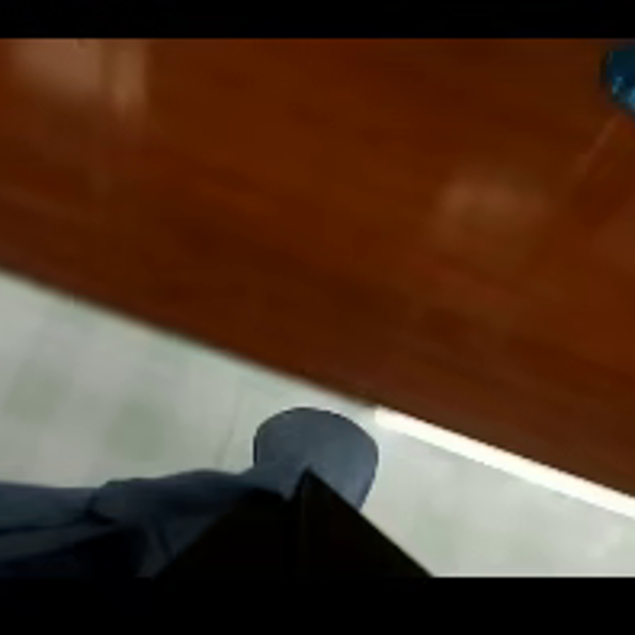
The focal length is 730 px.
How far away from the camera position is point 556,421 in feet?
1.985

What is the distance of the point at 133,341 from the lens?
558mm

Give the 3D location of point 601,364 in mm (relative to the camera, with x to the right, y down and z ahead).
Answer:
(226, 37, 596)

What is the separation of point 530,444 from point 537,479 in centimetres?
3.1

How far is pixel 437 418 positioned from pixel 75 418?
281 mm

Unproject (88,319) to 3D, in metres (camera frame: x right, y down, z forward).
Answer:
(-0.176, 0.001, 0.558)

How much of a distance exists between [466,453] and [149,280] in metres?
0.286

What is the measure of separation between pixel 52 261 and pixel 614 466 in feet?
1.578

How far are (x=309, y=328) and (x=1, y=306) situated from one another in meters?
0.235

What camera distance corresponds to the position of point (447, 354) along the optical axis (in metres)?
0.592

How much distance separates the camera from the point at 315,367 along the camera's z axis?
590 millimetres

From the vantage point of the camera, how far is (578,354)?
0.594 m

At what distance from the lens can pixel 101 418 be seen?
0.524 meters

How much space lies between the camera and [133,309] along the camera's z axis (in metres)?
0.574

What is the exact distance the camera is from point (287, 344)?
0.587 meters

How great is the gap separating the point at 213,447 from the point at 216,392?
0.043 m

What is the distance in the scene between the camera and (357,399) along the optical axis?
0.591 meters

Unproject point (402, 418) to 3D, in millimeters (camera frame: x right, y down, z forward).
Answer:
(67, 80, 585)
